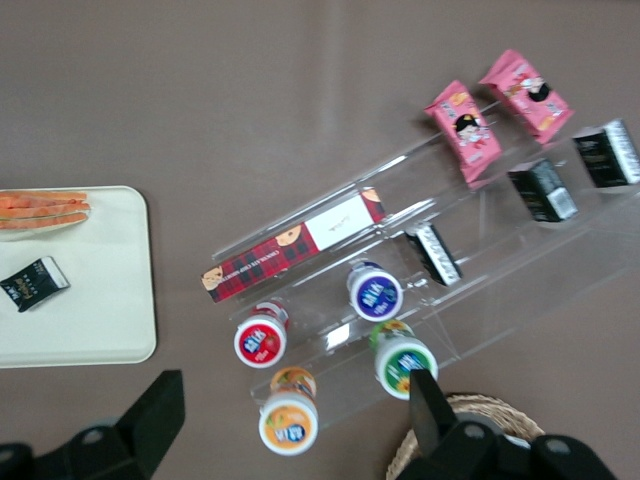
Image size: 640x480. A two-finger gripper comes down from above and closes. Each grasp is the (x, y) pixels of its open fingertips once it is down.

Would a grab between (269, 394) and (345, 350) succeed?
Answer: No

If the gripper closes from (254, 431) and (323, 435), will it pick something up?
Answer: Yes

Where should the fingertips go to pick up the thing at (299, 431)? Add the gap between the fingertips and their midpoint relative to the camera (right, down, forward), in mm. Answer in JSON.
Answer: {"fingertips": [[252, 407], [328, 416]], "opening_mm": 77, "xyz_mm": [-34, 173, 386]}

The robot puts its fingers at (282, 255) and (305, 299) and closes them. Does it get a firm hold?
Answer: No

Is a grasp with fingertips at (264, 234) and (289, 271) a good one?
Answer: Yes

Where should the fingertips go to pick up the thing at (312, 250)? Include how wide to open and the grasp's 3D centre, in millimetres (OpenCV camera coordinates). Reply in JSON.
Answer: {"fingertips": [[283, 222], [305, 266]], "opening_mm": 63, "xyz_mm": [-38, 5, 495]}

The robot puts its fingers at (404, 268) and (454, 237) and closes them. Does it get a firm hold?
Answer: Yes

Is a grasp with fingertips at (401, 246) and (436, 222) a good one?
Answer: Yes

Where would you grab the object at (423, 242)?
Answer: [[411, 263], [447, 241]]

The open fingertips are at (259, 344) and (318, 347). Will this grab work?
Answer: No

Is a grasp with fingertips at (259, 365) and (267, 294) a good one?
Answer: No

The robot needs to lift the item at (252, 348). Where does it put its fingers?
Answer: [[227, 343], [301, 332]]

